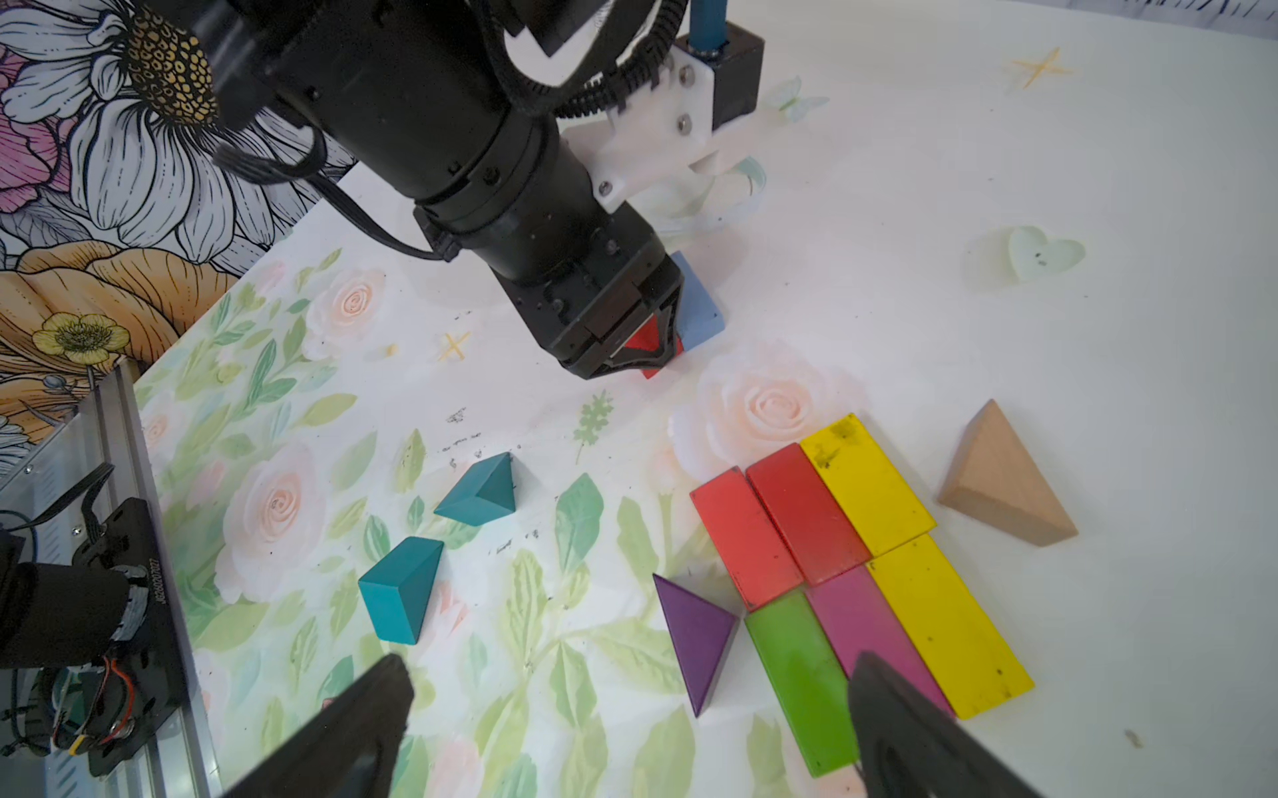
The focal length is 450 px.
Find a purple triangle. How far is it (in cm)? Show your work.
Location: (695, 636)
Endpoints: (673, 646), (737, 628)
Size in pixels = sqrt((737 - 673)^2 + (646 - 628)^2) = 66 px
True size ≈ 2.8 cm
Distance from the camera = focal length * true size / size in pixels = 450 * 2.8 / 66 = 19.1 cm
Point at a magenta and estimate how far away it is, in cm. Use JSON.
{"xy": [865, 621], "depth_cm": 18.9}
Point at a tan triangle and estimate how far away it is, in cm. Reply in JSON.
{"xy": [1003, 479], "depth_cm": 18.2}
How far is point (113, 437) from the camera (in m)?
0.448
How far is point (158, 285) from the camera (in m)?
0.482
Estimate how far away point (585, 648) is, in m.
0.235
